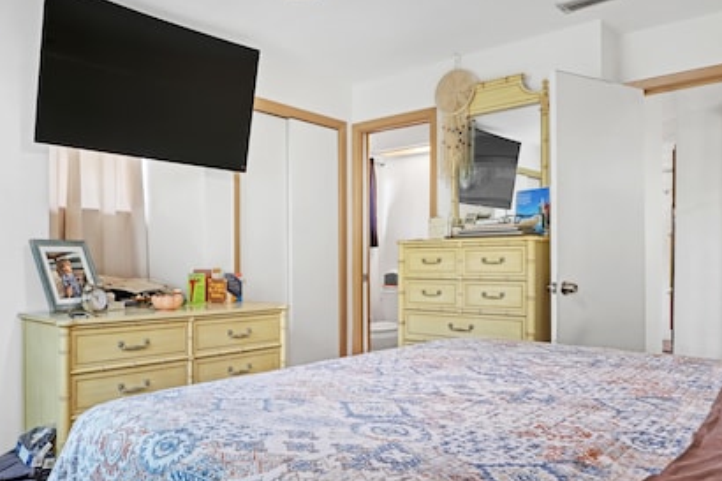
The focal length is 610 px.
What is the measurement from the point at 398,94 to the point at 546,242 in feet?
5.43

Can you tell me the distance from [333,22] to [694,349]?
174 inches

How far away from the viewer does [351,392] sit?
147cm

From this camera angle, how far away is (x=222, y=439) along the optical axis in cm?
106

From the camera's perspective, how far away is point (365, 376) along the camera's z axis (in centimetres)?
167

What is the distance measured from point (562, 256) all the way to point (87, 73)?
2.55m

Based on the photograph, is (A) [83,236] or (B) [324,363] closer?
(B) [324,363]

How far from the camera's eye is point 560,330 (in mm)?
3351

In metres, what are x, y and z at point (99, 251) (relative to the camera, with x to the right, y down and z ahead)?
(-1.49, 0.06, 3.33)

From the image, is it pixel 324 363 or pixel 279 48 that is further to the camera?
pixel 279 48

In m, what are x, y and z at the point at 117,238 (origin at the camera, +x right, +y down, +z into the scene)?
(-1.42, -0.01, 3.40)

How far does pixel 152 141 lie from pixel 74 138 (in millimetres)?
451

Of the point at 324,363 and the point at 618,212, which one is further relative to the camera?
the point at 618,212

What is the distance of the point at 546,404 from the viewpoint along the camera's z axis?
4.64 feet

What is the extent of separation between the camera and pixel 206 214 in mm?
3699

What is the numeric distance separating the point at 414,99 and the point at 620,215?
5.19ft

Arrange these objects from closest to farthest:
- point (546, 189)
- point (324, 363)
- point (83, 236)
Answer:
point (324, 363)
point (83, 236)
point (546, 189)

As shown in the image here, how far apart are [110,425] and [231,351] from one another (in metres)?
1.91

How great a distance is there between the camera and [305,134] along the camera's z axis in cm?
438

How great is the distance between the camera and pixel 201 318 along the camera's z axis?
9.65ft

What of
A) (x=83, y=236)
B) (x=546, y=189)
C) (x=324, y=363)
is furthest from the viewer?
(x=546, y=189)

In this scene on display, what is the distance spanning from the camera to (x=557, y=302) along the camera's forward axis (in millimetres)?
3337

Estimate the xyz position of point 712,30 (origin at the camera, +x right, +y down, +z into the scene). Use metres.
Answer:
(1.90, -1.15, 3.67)
